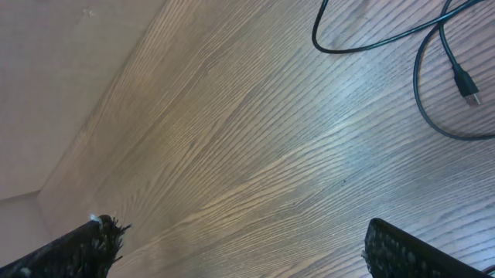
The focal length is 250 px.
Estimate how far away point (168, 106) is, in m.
0.524
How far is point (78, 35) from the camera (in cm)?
45.7
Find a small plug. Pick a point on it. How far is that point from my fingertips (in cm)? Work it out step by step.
Where the fingertips would meet: at (244, 229), depth ≈ 9.5 cm
Small plug: at (468, 89), depth ≈ 27.6 cm
Forward = object depth − fingertip depth = 27.6 − 9.5 = 18.1 cm
Right of the fingertips ≈ 24.8 cm
Down from the fingertips ≈ -8.9 cm
Straight-line distance = √(forward² + right² + down²) = √(18.1² + 24.8² + (-8.9)²) = 32.0 cm
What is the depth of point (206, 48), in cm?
45.3
